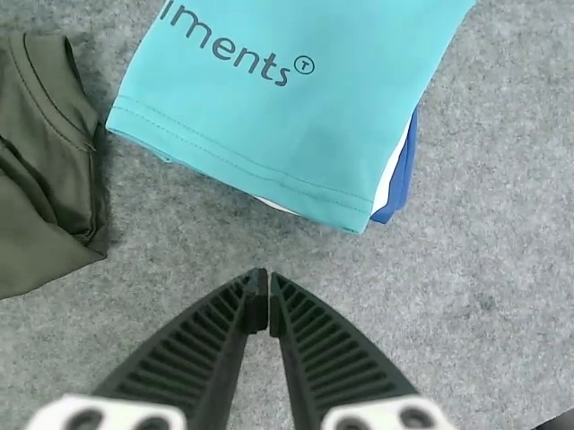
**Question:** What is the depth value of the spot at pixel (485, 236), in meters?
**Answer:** Roughly 0.308 m from the viewpoint.

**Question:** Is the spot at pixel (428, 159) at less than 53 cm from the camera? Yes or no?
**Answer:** Yes.

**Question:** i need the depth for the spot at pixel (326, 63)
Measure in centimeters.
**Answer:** Its depth is about 22.1 cm.

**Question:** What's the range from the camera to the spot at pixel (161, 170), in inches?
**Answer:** Roughly 9.8 in.

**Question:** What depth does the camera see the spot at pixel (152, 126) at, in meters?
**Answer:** The camera is 0.201 m from the spot at pixel (152, 126).

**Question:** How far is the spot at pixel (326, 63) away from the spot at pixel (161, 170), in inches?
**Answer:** I'd say 4.6 in.

